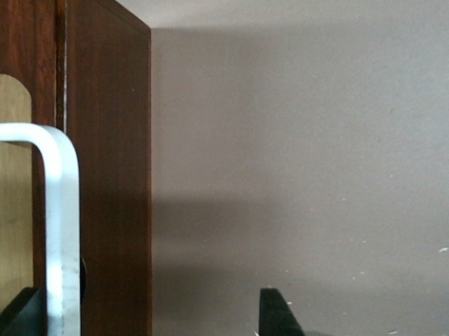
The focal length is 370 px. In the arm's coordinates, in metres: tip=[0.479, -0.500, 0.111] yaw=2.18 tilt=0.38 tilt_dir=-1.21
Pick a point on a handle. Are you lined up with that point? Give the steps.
Handle: pixel (58, 152)
Where the gripper would land: (219, 250)
Offset right in the image ≈ -0.020 m
Offset up in the image ≈ 0.069 m
Image right, in the arm's axes = (cos(yaw), sin(yaw)) = (cos(2.18), sin(2.18)) = (-0.572, 0.820)
Image up, in the arm's axes = (-sin(yaw), cos(yaw)) = (-0.820, -0.572)
Move = offset right × image right + offset up × image up = -0.020 × (-0.572, 0.820) + 0.069 × (-0.820, -0.572) = (-0.045, -0.056) m
Goal = tip + move = (0.479, -0.500) + (-0.045, -0.056) = (0.434, -0.556) m
Length of the move = √((-0.045)² + (-0.056)²) = 0.072 m
Lined up (within 0.02 m)? 0.072 ≥ 0.02, so no
